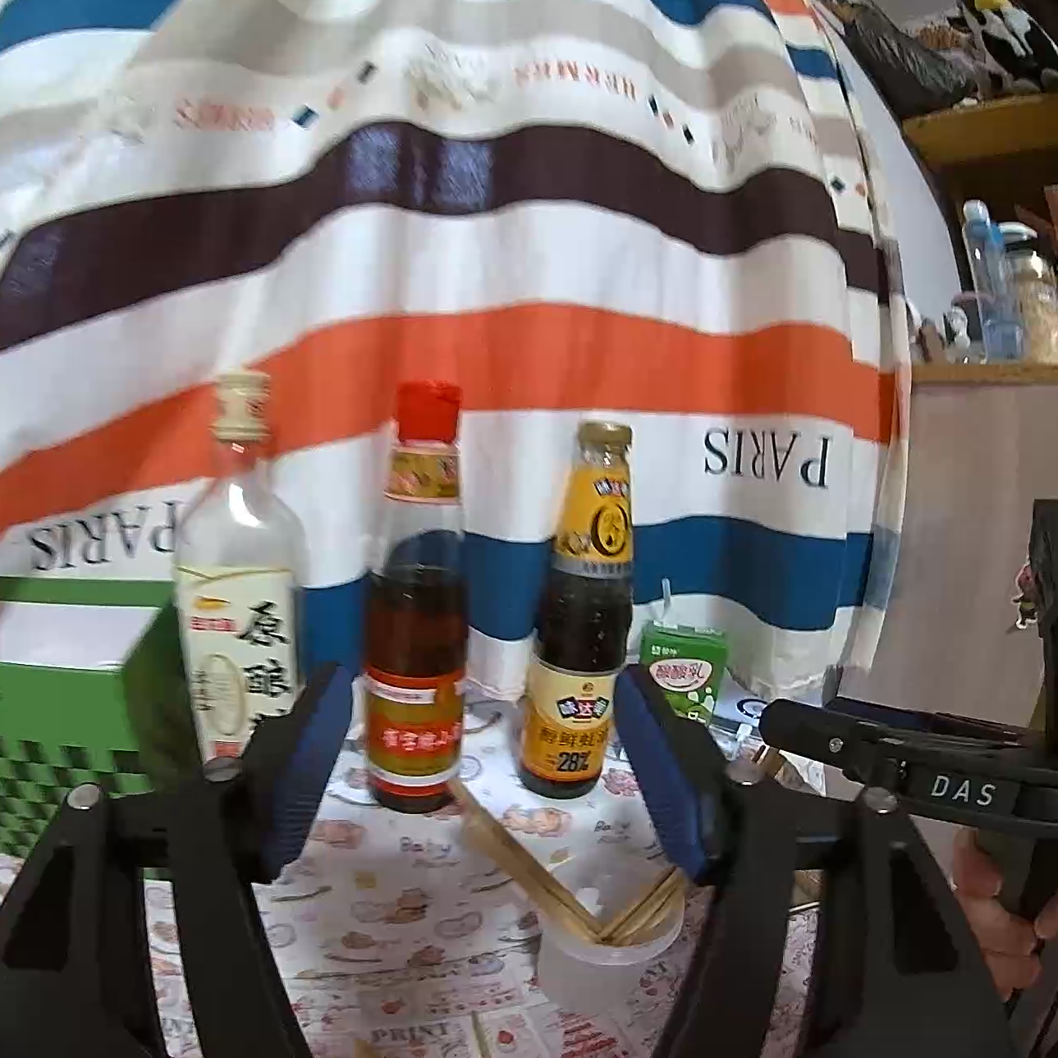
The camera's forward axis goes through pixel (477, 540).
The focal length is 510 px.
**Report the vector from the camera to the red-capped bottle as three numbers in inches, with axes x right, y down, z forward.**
-1.2, 1.2, 10.4

